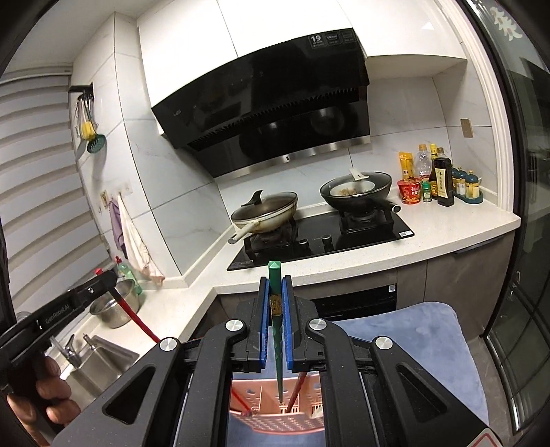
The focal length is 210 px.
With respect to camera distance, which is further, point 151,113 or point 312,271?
point 151,113

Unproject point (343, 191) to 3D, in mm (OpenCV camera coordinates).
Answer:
(315, -187, 950)

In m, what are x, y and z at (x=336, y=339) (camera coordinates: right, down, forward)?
(0.022, 0.040, 0.069)

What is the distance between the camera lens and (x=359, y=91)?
69.6 cm

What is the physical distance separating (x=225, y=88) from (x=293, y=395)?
3.084 feet

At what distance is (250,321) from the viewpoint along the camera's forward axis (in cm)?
8.5

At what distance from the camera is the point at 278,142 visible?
0.986m

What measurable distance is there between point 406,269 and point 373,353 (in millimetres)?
697

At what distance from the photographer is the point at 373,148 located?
1004 mm

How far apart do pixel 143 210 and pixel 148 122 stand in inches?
15.84

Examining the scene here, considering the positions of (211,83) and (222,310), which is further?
(222,310)

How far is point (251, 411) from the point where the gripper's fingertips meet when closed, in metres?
0.347

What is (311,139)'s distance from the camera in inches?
37.91

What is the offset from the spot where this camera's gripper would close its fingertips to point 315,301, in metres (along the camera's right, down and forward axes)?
(0.141, 0.220, 0.614)

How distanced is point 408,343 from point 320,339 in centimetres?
46.3

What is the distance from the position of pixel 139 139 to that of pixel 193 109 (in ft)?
0.852

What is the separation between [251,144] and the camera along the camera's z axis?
99.1cm

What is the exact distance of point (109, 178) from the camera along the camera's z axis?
712mm

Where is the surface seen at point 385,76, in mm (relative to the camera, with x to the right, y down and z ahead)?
(575, -817, 797)

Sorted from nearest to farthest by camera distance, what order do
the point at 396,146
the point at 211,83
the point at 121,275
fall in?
the point at 211,83 → the point at 121,275 → the point at 396,146

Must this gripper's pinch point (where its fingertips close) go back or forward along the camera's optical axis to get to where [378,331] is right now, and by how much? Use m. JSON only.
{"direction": "forward", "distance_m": 0.310}

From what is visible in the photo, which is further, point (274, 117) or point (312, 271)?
point (274, 117)

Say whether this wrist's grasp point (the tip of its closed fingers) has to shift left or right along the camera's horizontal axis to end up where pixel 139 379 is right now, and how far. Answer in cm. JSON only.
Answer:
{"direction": "left", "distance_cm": 4.5}

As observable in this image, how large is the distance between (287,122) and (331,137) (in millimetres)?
229

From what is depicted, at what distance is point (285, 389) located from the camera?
0.935ft

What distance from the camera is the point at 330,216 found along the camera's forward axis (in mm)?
1085

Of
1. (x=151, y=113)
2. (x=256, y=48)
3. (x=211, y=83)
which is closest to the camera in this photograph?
(x=256, y=48)
